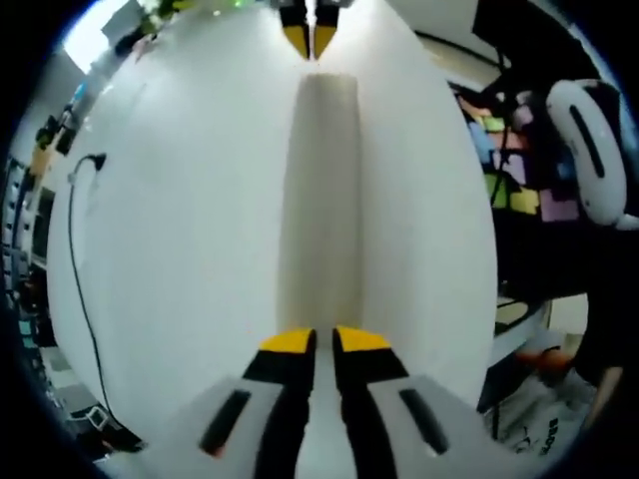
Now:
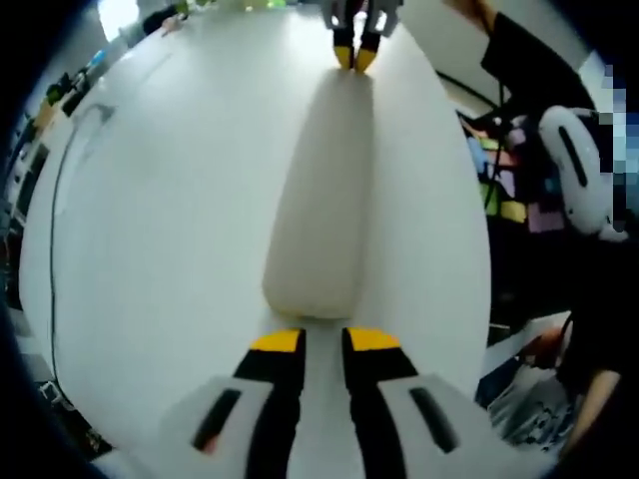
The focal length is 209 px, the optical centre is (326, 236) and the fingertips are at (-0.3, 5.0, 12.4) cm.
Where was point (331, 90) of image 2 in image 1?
[314, 89]
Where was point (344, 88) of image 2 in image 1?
[327, 86]
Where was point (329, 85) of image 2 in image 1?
[312, 84]
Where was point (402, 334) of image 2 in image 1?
[407, 340]
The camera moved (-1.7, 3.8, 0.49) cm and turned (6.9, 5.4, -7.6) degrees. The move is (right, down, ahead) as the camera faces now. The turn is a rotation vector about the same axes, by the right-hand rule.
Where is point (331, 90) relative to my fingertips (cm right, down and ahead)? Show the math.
Match in image 1: (314, 89)
Lens distortion: too large to triangulate
Depth by eye ≈ 15.9 cm
Right of the camera ≈ 0.5 cm
Down from the camera ≈ -13.6 cm
Offset = (right, down, depth) - fingertips = (0.5, -13.6, 15.9) - (-0.3, 5.0, 12.4) = (0.8, -18.6, 3.5) cm
If I closed now, would that point be between the fingertips? no
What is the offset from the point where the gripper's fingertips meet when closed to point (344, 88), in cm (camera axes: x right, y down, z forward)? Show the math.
Match in image 1: (327, 86)
Lens distortion: too large to triangulate
Depth by eye ≈ 16.2 cm
Right of the camera ≈ 1.8 cm
Down from the camera ≈ -14.1 cm
Offset = (right, down, depth) - fingertips = (1.8, -14.1, 16.2) - (-0.3, 5.0, 12.4) = (2.1, -19.1, 3.8) cm
If I closed now, would that point be between the fingertips? no
